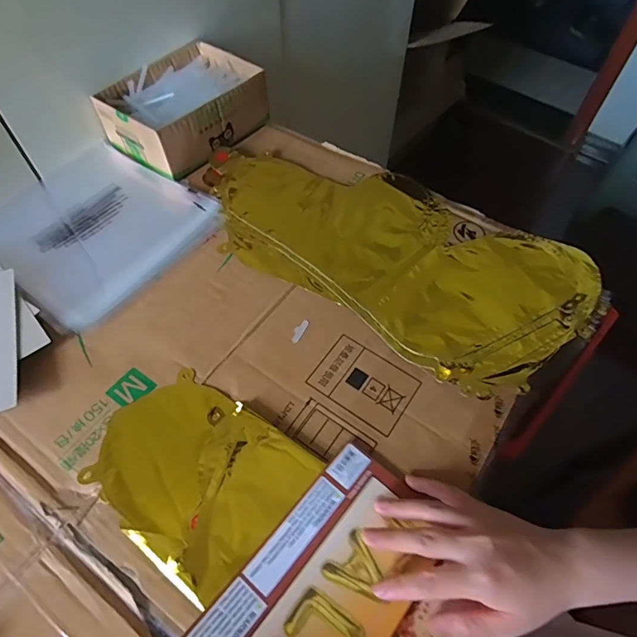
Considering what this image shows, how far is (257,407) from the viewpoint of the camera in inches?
15.76

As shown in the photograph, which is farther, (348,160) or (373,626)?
(348,160)

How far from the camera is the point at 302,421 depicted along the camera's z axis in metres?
0.395

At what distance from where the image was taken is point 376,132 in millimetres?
1390

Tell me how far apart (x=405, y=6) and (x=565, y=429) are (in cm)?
127.9

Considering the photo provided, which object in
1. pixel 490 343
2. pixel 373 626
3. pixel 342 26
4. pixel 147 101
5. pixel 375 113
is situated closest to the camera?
pixel 373 626

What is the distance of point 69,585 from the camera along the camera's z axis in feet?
1.055

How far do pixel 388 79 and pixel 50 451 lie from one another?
125.4cm

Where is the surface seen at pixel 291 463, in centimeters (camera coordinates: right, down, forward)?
(-2.2, 12.1, 36.7)

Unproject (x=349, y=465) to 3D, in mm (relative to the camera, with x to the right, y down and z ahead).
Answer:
(26, 124, 368)

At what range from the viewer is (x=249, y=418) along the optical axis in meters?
0.382

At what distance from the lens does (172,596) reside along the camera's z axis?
32.0 cm

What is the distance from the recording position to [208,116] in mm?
556

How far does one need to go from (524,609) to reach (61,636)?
316 mm

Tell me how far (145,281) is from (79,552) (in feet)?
0.851

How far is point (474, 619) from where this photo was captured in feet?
0.960

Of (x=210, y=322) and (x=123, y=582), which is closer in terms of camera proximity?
(x=123, y=582)

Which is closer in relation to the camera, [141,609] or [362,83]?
[141,609]

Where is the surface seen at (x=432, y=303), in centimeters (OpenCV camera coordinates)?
(12.3, -1.6, 47.6)

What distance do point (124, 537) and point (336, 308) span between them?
0.898 feet

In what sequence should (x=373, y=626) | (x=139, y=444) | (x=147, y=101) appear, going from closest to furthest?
(x=373, y=626) < (x=139, y=444) < (x=147, y=101)

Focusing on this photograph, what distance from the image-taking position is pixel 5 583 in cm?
32.6

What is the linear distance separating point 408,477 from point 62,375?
32.7cm
